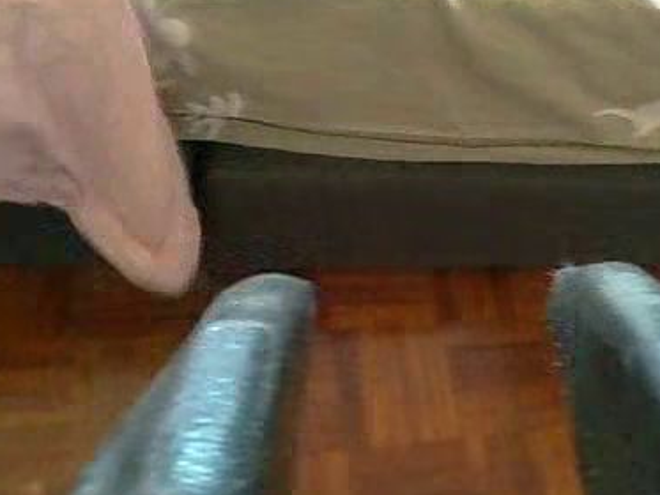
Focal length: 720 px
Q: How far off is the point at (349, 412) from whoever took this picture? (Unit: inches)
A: 31.6 inches
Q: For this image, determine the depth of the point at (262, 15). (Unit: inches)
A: 19.1 inches
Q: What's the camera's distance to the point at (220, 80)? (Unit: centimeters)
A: 51.9 centimeters
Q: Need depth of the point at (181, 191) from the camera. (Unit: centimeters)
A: 57.4 centimeters
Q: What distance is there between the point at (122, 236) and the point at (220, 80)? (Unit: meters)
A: 0.150 meters
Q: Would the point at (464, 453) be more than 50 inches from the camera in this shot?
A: no
